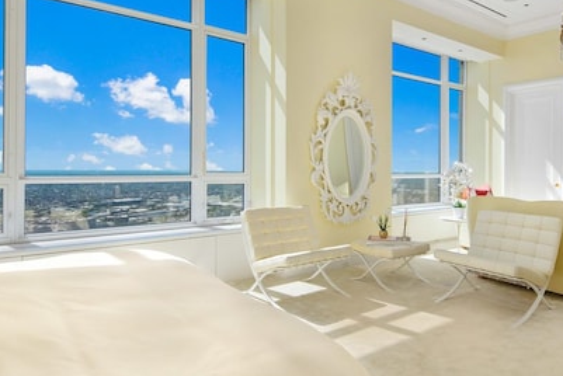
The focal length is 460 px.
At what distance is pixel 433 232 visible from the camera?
21.8 feet

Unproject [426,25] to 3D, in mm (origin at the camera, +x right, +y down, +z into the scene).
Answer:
(1959, -2187, 6051)

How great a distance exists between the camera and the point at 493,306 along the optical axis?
3.66 metres

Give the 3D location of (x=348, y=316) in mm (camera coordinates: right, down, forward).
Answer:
(532, 1007, 3534)

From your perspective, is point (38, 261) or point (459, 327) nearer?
point (38, 261)

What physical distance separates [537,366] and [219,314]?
2023 millimetres

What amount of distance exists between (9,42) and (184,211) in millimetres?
2013

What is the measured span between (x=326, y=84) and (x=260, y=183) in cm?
132

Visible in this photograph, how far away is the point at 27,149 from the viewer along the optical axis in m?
4.02

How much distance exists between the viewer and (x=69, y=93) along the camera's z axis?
165 inches

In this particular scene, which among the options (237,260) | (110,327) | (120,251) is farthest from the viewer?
(237,260)

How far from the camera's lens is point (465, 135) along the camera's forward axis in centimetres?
759

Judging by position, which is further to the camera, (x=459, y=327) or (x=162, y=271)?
(x=459, y=327)

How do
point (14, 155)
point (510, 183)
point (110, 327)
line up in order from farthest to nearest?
point (510, 183) → point (14, 155) → point (110, 327)

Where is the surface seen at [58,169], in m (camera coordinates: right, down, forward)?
(-1.88, -0.16, 4.14)

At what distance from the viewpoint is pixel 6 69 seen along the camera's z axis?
3.90 metres

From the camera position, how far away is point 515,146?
7.02 metres

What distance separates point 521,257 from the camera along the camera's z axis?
3.63 meters

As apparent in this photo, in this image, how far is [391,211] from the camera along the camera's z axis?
5.68m

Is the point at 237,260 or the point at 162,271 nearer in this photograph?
the point at 162,271

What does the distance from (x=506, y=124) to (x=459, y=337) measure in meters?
5.18

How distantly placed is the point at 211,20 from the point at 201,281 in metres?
3.62

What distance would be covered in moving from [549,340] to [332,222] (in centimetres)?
267
